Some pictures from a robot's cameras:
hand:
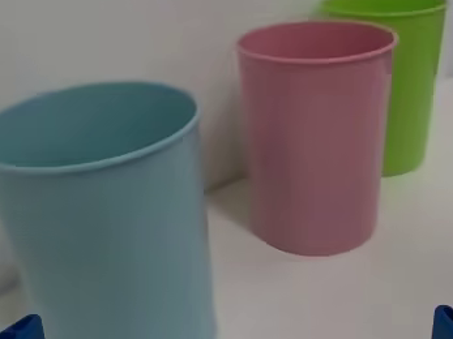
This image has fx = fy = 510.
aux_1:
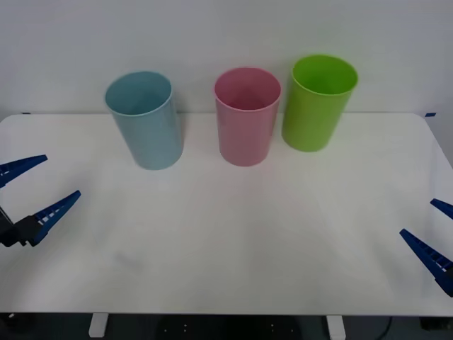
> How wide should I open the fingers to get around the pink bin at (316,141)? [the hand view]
14.3 cm
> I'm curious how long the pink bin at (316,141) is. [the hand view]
26.8 cm
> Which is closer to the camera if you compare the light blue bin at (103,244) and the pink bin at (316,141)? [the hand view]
the light blue bin
